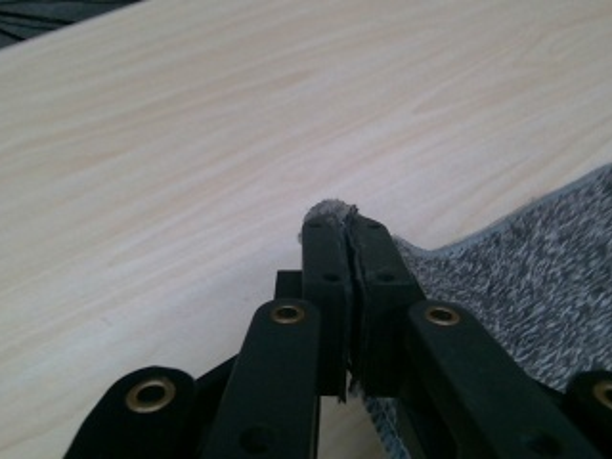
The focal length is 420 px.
how far apart the spot at (31, 209) and the mat at (599, 278)
Roughly is fine.
11 inches

Depth estimate for the mat at (599, 278), please. Roughly is fine.
7 inches

Give the 3D distance separating the spot at (54, 173) and the spot at (285, 176). Roughly is fine.
5 inches

What is the depth value of the spot at (285, 176)? Roughly is fine.
8 inches

Could you estimate how far the spot at (576, 85) is from the camera? Roughly is fine.
9 inches

Please give distance of the spot at (488, 295) from the spot at (44, 85). Roughly is fine.
11 inches

